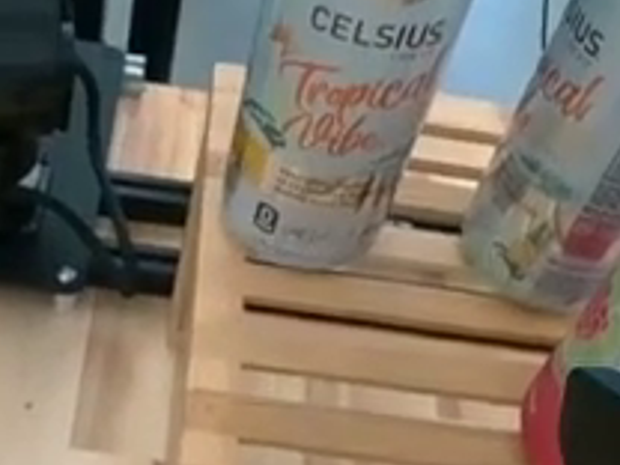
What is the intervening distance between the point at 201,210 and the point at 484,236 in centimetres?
10.0

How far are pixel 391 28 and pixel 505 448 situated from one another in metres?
0.130

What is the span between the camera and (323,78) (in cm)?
27.6

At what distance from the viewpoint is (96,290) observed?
52.1cm

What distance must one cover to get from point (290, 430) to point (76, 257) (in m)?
0.242

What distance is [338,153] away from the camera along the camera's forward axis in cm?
29.4

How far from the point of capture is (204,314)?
31.5 cm

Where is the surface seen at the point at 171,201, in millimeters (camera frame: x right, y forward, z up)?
(-82, 553, 18)

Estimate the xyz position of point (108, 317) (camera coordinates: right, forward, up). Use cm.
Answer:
(-11.0, 51.1, -4.6)

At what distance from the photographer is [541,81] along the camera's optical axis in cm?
30.4

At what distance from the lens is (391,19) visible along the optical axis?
0.261m

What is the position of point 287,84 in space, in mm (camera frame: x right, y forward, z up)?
(-8, 283, 43)

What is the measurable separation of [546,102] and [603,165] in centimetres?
2.5

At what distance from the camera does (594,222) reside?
0.314 meters

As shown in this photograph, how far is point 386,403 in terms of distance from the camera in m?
0.311

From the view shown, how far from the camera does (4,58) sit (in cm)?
40.6
